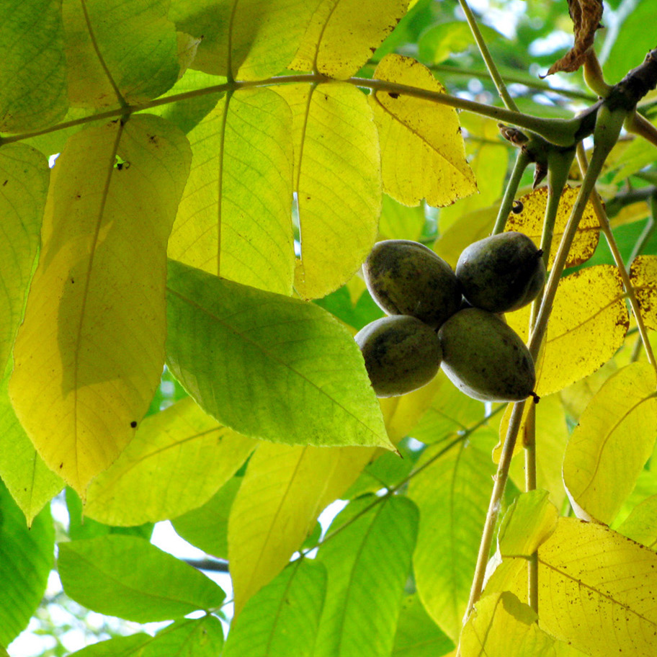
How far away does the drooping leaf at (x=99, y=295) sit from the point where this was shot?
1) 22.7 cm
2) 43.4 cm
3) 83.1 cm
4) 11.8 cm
2
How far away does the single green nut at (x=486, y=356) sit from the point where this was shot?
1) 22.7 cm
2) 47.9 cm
2
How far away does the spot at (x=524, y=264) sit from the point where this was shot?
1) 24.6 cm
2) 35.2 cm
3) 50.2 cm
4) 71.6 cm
3
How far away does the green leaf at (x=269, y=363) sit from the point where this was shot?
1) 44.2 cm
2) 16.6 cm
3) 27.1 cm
1
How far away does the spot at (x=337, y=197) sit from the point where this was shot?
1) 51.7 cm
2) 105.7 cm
1
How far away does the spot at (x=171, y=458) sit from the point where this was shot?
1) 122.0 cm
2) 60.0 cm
2
